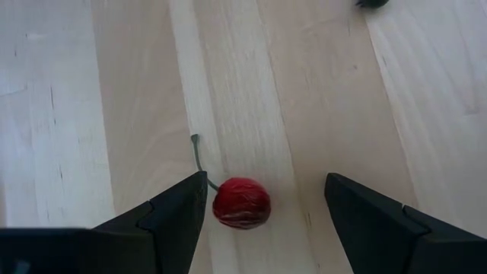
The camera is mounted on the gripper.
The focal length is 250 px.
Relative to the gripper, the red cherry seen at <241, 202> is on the left.
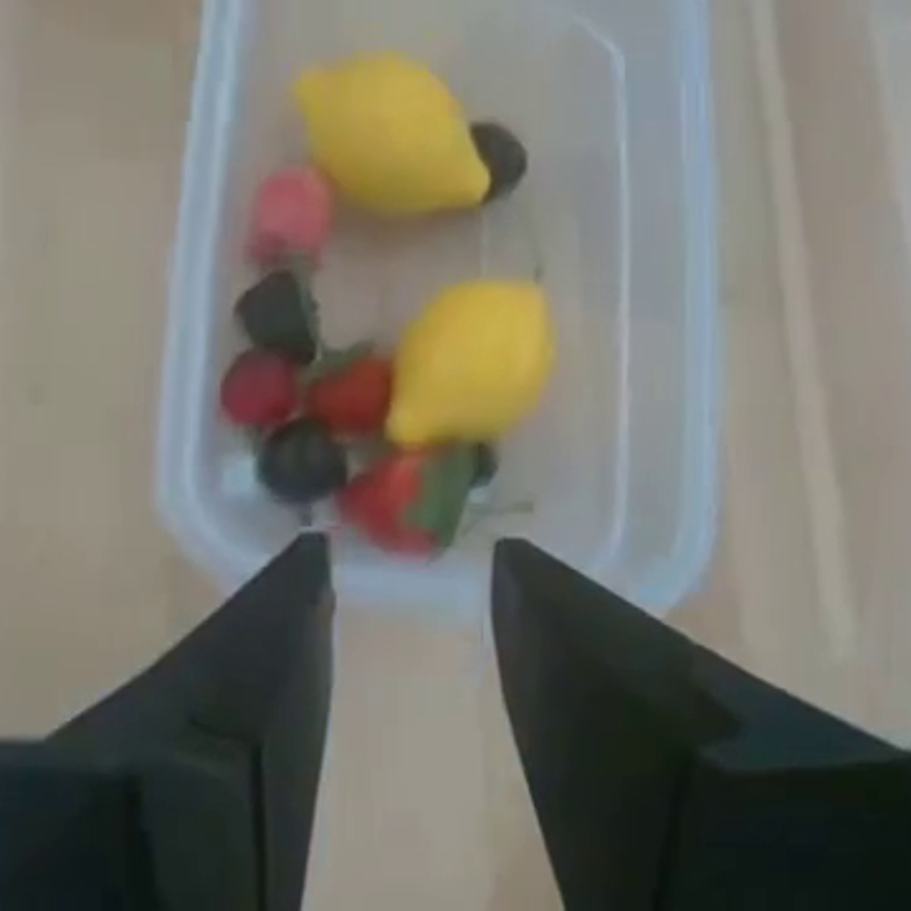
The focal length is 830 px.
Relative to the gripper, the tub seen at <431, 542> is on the right.
